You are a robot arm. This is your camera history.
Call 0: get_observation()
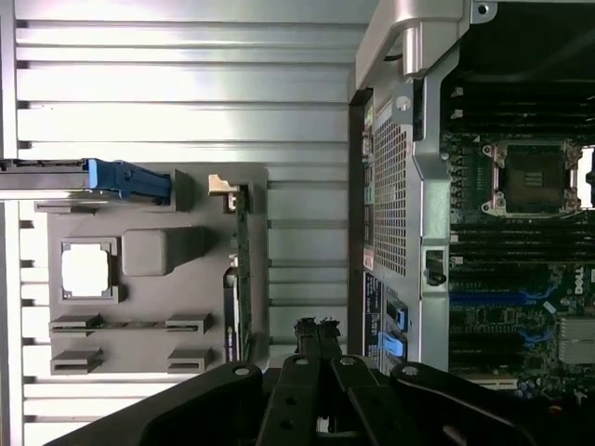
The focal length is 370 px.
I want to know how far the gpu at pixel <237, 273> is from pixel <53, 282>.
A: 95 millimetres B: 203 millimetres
B
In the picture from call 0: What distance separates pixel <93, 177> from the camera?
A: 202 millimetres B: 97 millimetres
A
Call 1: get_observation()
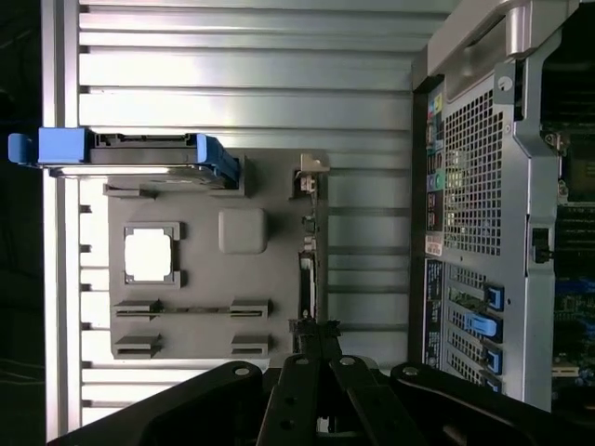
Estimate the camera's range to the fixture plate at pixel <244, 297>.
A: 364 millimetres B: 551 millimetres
A
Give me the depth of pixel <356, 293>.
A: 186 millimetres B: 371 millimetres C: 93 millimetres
B
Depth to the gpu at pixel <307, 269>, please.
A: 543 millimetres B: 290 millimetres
B
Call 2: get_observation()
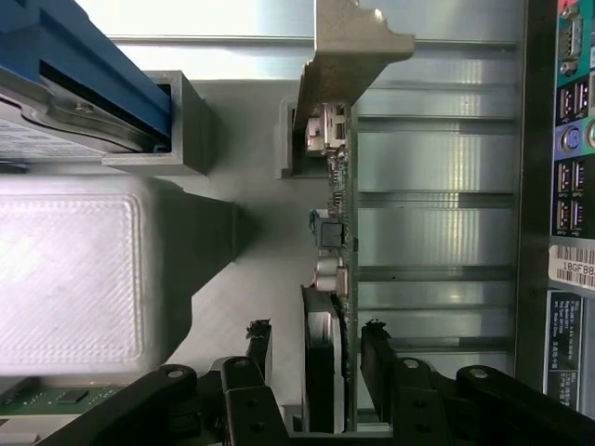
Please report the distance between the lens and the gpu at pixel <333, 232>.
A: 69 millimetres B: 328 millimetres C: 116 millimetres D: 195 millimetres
C
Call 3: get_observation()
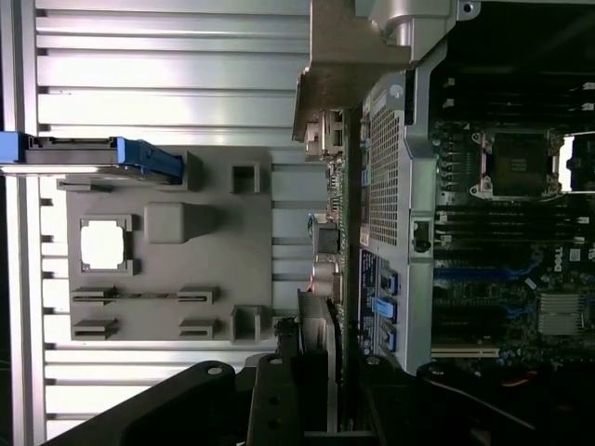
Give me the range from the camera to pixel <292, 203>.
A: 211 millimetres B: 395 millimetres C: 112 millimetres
B
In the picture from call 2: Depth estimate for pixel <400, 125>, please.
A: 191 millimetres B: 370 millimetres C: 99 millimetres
A
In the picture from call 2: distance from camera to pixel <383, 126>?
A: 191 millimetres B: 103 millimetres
A
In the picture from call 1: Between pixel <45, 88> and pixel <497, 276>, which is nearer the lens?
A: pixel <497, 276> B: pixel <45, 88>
A
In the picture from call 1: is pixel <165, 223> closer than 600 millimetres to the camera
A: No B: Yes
B
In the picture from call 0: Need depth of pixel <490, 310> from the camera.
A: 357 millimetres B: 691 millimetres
A
